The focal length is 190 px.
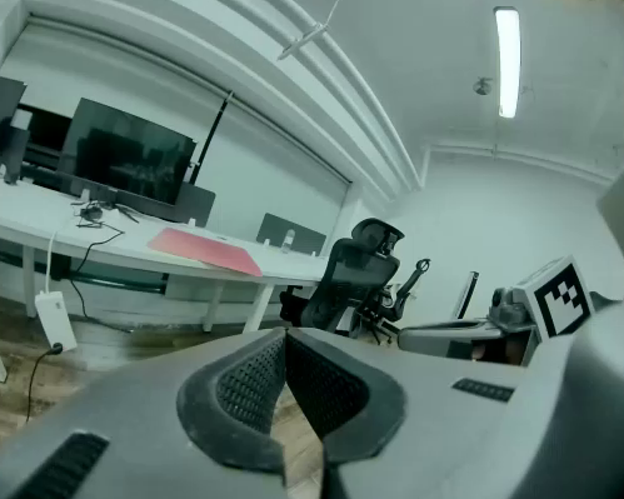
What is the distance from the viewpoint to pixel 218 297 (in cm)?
124.5

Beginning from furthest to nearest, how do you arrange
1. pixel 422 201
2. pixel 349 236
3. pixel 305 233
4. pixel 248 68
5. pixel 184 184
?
pixel 422 201, pixel 349 236, pixel 305 233, pixel 248 68, pixel 184 184

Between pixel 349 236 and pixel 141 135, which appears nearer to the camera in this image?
pixel 141 135

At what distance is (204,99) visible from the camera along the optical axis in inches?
39.08

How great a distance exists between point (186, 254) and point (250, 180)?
1.09 meters

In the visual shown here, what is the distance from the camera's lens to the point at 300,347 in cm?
9.4

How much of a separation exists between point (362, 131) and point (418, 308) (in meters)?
2.49

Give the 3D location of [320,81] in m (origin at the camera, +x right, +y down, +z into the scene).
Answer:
(0.102, -1.205, 1.080)

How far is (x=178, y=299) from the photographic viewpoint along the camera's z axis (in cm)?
130.8

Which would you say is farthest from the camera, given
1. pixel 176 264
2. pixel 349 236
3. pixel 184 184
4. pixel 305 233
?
pixel 349 236

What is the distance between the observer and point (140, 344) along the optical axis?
2.661ft

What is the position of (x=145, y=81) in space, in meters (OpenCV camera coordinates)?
(-1.053, -1.096, 0.664)

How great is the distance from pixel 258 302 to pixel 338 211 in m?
1.83

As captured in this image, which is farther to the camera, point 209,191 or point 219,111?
point 219,111

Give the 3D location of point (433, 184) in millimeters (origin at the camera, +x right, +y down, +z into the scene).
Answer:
(2004, -1017, 2770)

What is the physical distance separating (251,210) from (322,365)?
1.63 m

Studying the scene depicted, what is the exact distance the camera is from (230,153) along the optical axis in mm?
1281

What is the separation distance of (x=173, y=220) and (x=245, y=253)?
494mm

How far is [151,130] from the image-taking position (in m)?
0.58

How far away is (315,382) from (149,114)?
1.57 m

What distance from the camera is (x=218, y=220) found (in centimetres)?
137.8

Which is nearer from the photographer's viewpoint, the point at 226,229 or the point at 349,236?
the point at 226,229

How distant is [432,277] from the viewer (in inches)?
102.72
